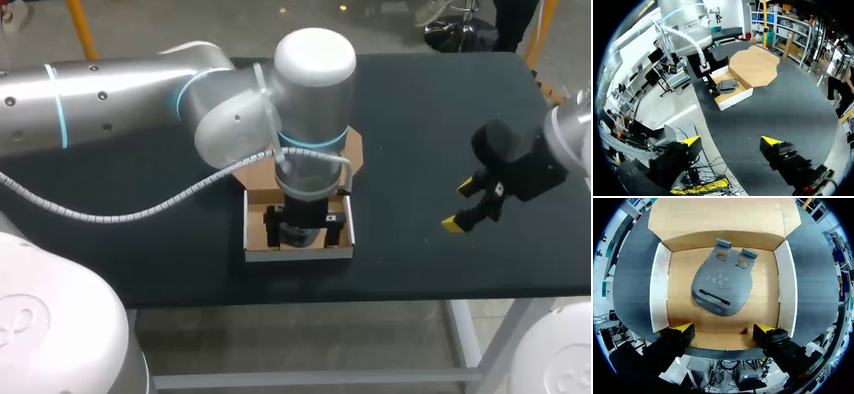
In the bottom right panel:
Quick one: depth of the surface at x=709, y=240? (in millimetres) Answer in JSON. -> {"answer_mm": 104}
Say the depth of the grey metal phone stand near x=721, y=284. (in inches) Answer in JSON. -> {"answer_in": 4.0}
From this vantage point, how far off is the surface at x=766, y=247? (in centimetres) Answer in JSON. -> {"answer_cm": 11.1}
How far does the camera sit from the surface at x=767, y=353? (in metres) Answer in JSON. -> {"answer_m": 0.060}
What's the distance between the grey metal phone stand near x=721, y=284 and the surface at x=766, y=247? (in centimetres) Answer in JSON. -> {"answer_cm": 9.3}
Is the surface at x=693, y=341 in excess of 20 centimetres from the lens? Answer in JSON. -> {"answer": false}
